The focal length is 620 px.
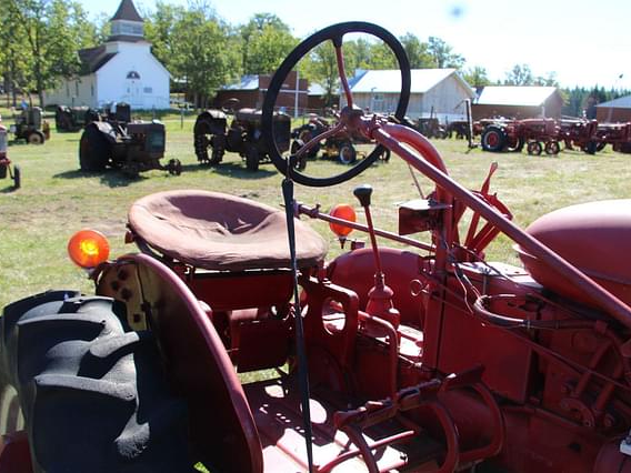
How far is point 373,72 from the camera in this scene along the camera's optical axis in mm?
50558

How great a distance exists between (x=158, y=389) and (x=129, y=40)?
5252 cm

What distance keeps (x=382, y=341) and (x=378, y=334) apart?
0.11 ft

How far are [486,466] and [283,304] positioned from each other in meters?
1.12

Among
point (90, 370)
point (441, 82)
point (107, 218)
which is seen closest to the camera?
point (90, 370)

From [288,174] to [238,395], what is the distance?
2.35ft

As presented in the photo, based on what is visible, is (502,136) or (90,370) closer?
(90,370)

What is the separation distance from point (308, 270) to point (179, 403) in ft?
3.48

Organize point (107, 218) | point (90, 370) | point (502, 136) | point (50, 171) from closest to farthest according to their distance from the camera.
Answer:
point (90, 370)
point (107, 218)
point (50, 171)
point (502, 136)

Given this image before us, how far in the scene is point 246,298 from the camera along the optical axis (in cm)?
274

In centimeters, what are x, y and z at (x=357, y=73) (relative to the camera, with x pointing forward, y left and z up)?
(5311, -356, 1392)

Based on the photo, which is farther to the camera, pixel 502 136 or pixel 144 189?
pixel 502 136

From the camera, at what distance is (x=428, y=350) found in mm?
2188

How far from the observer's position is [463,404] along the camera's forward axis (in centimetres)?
211

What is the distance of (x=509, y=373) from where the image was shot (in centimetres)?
193

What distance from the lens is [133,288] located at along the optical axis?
2385mm

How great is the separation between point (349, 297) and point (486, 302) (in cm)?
66

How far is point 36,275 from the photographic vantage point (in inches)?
218

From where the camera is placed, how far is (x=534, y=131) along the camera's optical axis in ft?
72.2

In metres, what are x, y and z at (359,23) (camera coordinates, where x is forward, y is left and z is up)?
(2.23, -0.16, 0.76)

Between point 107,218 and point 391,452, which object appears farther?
point 107,218

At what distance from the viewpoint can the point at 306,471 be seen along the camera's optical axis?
2.05m

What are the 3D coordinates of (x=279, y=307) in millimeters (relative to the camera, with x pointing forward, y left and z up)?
(2882, 168, -328)
